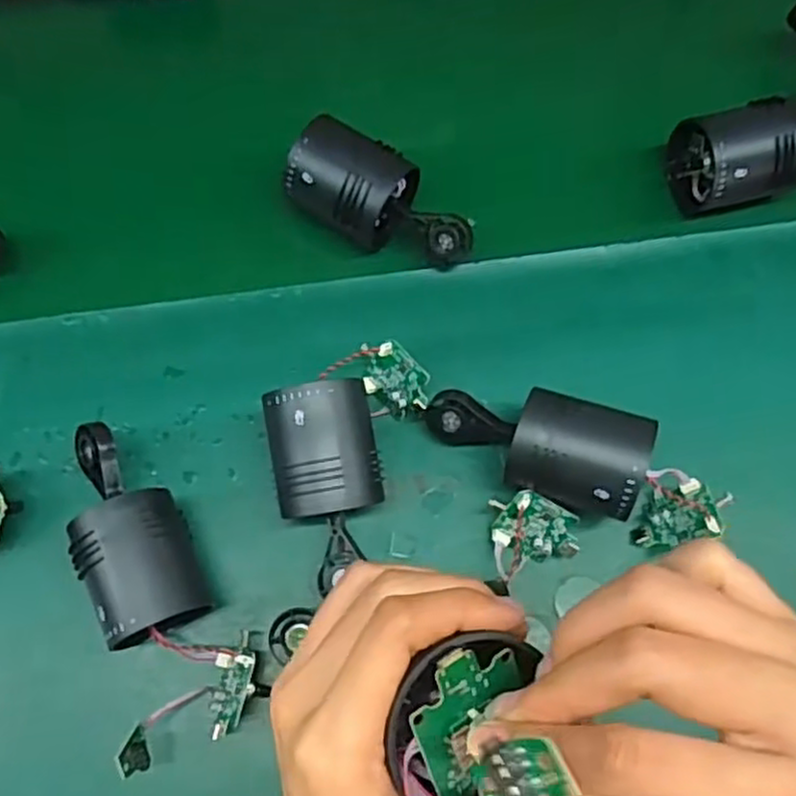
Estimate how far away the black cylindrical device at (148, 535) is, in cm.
37.7
